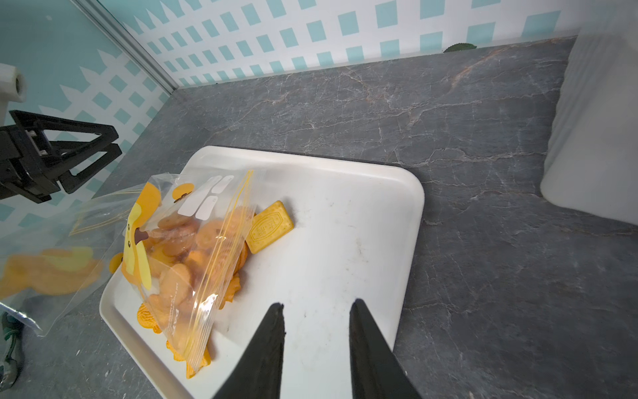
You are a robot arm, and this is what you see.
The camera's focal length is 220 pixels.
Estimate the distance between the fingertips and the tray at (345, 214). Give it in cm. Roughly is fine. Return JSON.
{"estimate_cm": 15}
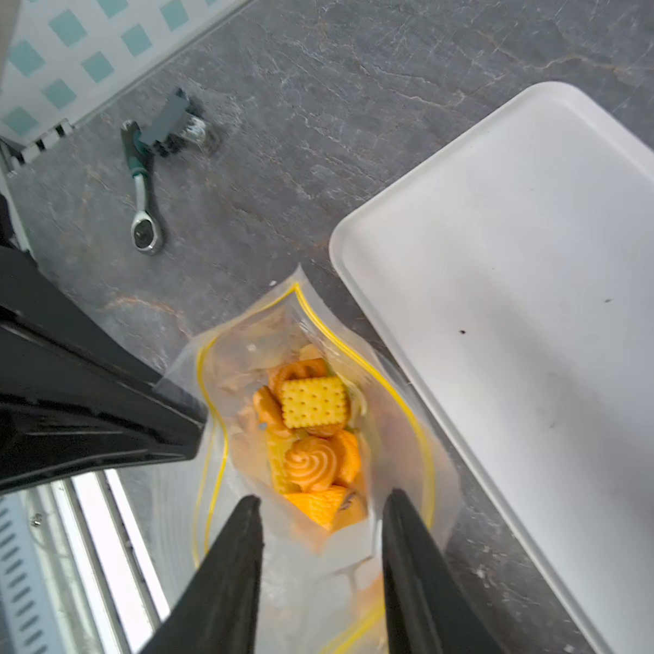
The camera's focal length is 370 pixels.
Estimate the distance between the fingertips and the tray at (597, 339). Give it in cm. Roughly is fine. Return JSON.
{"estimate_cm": 29}
